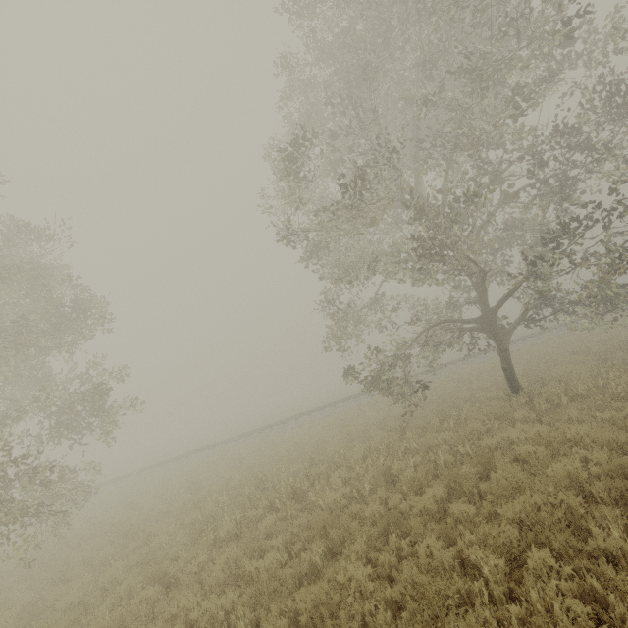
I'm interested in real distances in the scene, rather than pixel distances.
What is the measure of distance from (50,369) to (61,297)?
696cm

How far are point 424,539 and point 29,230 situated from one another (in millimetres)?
16098

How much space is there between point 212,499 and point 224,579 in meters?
6.45

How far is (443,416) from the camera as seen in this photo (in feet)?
41.7

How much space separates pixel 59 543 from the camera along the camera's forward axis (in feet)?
44.5

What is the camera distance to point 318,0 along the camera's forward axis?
10.5 m

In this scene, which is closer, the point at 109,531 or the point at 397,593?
the point at 397,593

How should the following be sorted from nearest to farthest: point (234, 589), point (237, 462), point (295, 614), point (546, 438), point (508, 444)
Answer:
point (295, 614) < point (234, 589) < point (546, 438) < point (508, 444) < point (237, 462)

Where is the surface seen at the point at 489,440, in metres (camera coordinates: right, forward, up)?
(5.04, 9.03, -3.63)

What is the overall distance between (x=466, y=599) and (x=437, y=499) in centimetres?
271

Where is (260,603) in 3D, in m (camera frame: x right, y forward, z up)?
(-0.95, 5.61, -5.18)

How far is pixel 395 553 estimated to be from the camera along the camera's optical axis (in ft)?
19.8

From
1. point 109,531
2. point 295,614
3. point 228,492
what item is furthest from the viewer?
point 109,531

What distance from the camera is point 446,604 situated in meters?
4.22

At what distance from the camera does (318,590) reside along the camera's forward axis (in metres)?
4.89

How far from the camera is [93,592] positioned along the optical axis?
809 centimetres

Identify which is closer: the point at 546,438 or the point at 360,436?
the point at 546,438

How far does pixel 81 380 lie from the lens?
1430cm

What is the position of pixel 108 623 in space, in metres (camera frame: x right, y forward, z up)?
(-4.20, 6.42, -6.33)

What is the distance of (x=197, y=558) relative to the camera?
24.7ft

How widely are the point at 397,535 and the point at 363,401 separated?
58.0 ft

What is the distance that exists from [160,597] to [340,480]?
5.20 meters

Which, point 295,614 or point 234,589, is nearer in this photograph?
point 295,614
